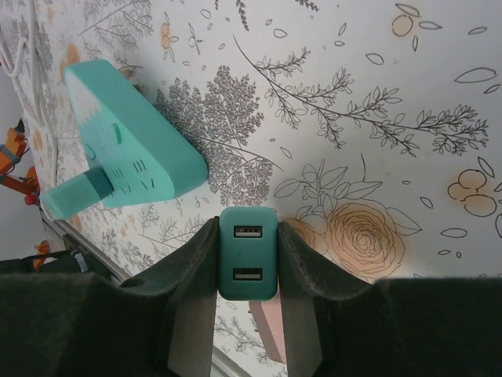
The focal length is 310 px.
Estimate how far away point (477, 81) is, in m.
0.103
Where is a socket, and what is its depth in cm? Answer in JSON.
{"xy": [133, 157], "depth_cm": 21.9}
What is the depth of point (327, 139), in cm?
14.8
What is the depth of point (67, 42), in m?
0.349
